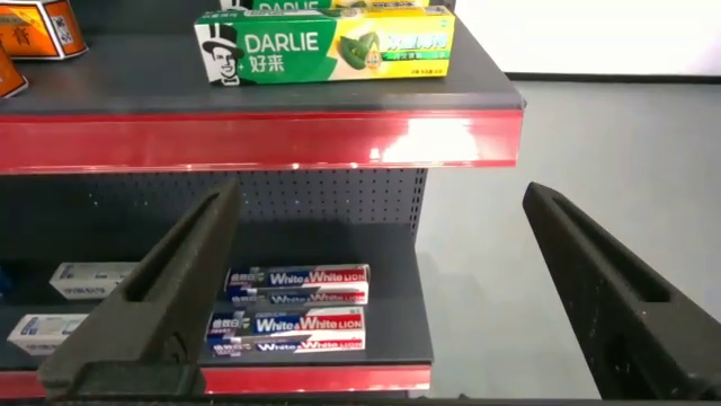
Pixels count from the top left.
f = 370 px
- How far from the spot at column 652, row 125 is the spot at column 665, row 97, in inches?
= 12.2
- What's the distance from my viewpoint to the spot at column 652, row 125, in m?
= 1.743
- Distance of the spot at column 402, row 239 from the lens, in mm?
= 685
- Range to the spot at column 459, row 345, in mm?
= 1021
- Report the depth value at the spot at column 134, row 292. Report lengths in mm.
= 79
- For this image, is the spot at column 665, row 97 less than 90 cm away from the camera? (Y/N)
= N
